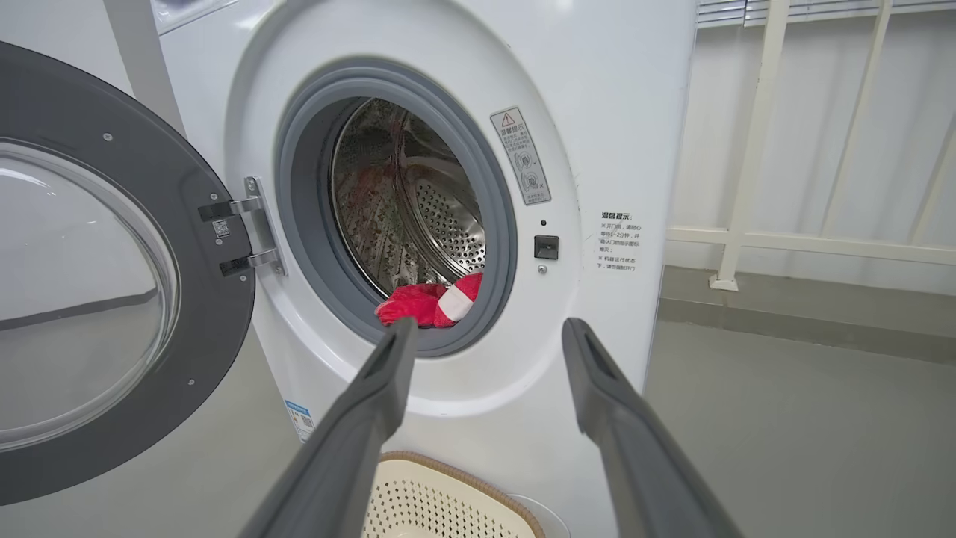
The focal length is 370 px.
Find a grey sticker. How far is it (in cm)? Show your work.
Pixel: (520, 156)
Opposite edges: (503, 110), (540, 202)
Apparent size = √((540 - 503)² + (202 - 110)²) = 99 px
Real size ≈ 8.3 cm
Depth = focal length × real size / apparent size = 370 × 8.3 / 99 = 31.0 cm
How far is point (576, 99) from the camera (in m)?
0.263
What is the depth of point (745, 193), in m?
1.001
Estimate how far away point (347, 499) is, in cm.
6.2
